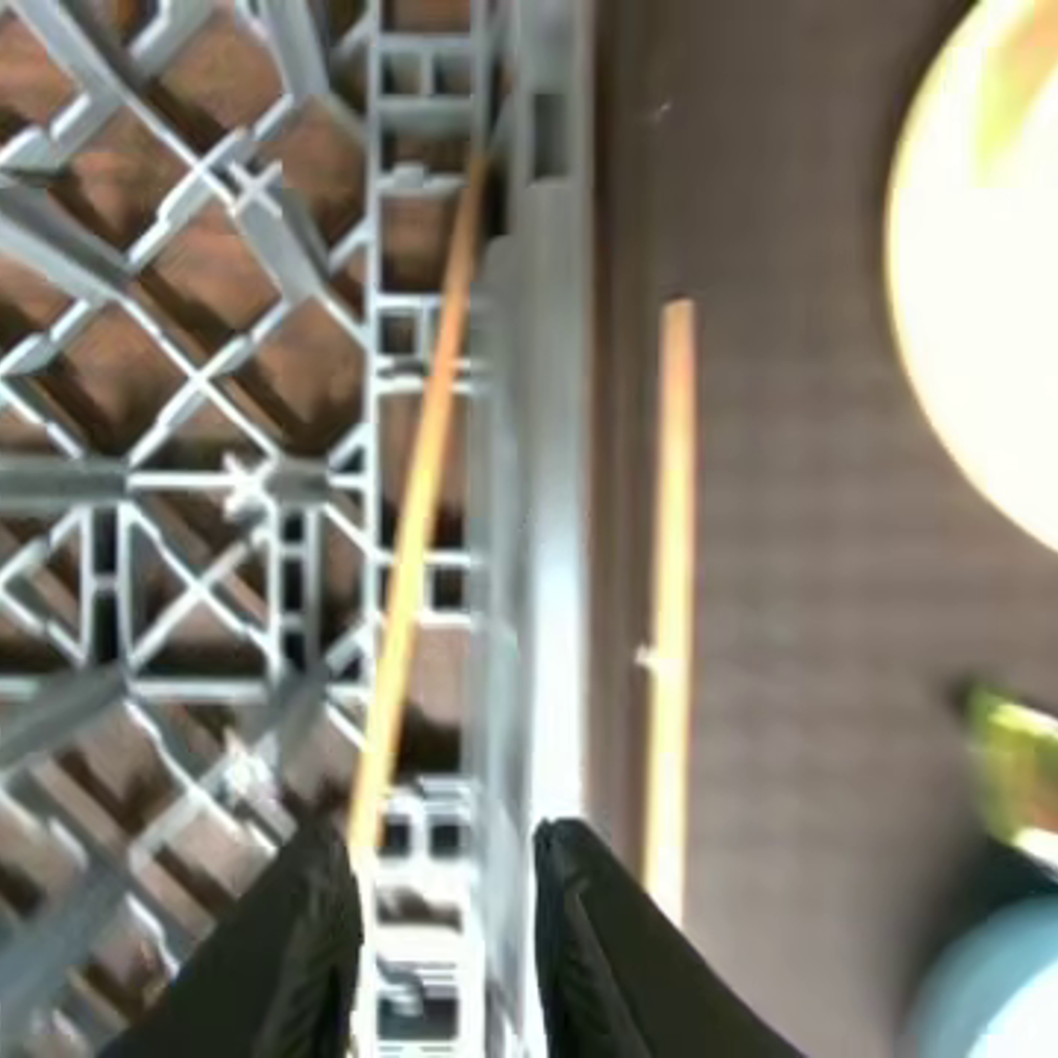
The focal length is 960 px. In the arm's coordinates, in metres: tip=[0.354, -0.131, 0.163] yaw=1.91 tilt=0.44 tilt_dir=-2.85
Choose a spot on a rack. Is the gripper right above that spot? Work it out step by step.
Rack: pixel (539, 442)
Where the gripper would land: (413, 652)
Offset right in the image ≈ 0.021 m
Offset up in the image ≈ 0.049 m
Image right, in the arm's axes = (cos(yaw), sin(yaw)) = (cos(1.91), sin(1.91)) = (-0.333, 0.943)
Image up, in the arm's axes = (-sin(yaw), cos(yaw)) = (-0.943, -0.333)
Move = offset right × image right + offset up × image up = 0.021 × (-0.333, 0.943) + 0.049 × (-0.943, -0.333) = (-0.053, 0.003) m
Target = tip + move = (0.354, -0.131) + (-0.053, 0.003) = (0.301, -0.128) m
Distance to move = √((-0.053)² + 0.003²) = 0.053 m
Lined up (within 0.02 m)? 0.053 ≥ 0.02, so no
